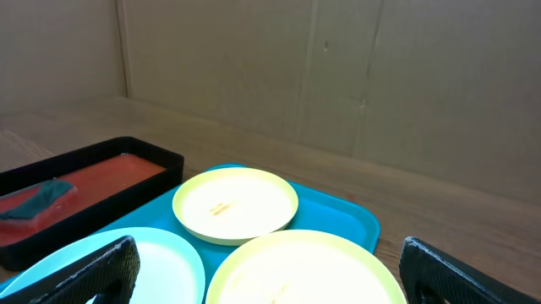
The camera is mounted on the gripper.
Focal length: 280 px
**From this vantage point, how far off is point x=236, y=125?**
It's 0.772 metres away.

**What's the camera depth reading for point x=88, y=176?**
Point x=88, y=176 sits about 0.482 metres away.

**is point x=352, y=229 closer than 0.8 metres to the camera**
Yes

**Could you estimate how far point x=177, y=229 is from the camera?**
About 0.374 metres from the camera.

